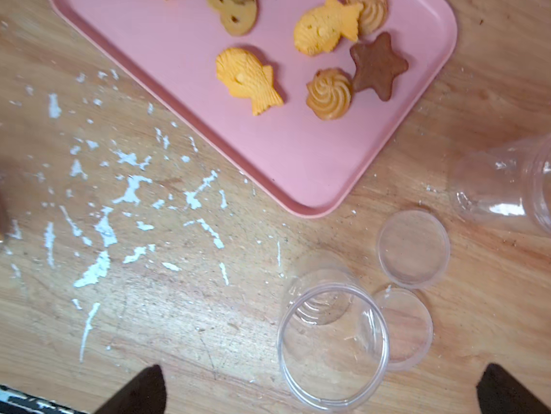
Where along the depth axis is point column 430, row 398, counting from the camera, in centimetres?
28.4
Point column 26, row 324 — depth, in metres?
0.322
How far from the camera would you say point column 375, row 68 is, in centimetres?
26.5
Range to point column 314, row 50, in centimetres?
27.6
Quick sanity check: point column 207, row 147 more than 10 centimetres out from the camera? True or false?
True.
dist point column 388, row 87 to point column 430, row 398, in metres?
0.264
